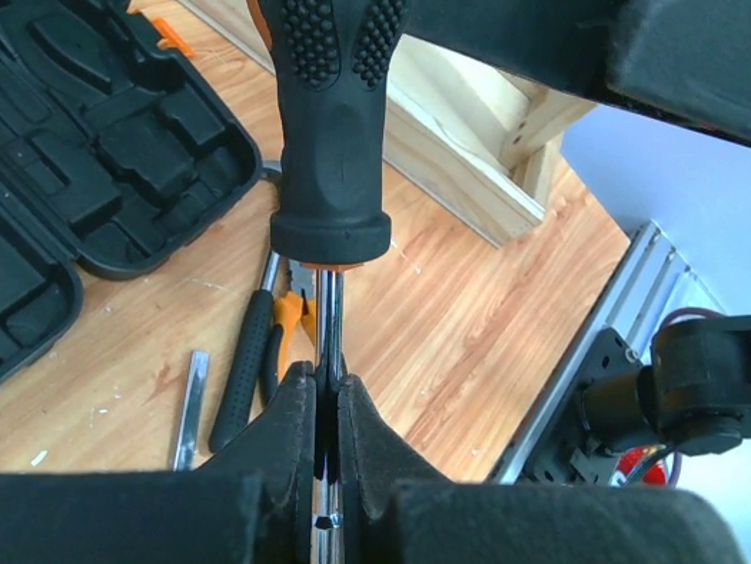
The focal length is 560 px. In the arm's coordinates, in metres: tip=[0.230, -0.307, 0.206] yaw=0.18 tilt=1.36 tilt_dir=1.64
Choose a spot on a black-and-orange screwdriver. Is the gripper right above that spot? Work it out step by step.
Black-and-orange screwdriver: pixel (329, 20)
Spot straight below the gripper: (166, 485)
Gap right in the image ~ -0.039 m (measured parallel to the ground, though from here the point appears right of the landing spot)
Gap up in the image ~ 0.028 m
Image right, in the arm's axes = (cos(yaw), sin(yaw)) = (cos(0.18), sin(0.18)) = (0.984, 0.179)
Image up, in the arm's axes = (-sin(yaw), cos(yaw)) = (-0.179, 0.984)
Move = gap right * image right + gap up * image up = -0.039 * (0.984, 0.179) + 0.028 * (-0.179, 0.984) = (-0.043, 0.021) m
New position = tip + move = (0.230, -0.307) + (-0.043, 0.021) = (0.187, -0.286) m
Distance to move = sqrt((-0.043)**2 + 0.021**2) = 0.048 m
Lined up (within 0.02 m)? 0.048 >= 0.02, so no
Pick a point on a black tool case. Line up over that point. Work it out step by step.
Black tool case: pixel (37, 139)
Spot straight below the gripper: (166, 485)
Gap right in the image ~ -0.106 m
Gap up in the image ~ 0.171 m
Image right, in the arm's axes = (cos(yaw), sin(yaw)) = (cos(0.18), sin(0.18)) = (0.984, 0.179)
Image up, in the arm's axes = (-sin(yaw), cos(yaw)) = (-0.179, 0.984)
Move = gap right * image right + gap up * image up = -0.106 * (0.984, 0.179) + 0.171 * (-0.179, 0.984) = (-0.135, 0.149) m
New position = tip + move = (0.230, -0.307) + (-0.135, 0.149) = (0.095, -0.158) m
Distance to move = sqrt((-0.135)**2 + 0.149**2) = 0.201 m
Lined up before moving (within 0.02 m)? 0.201 >= 0.02, so no
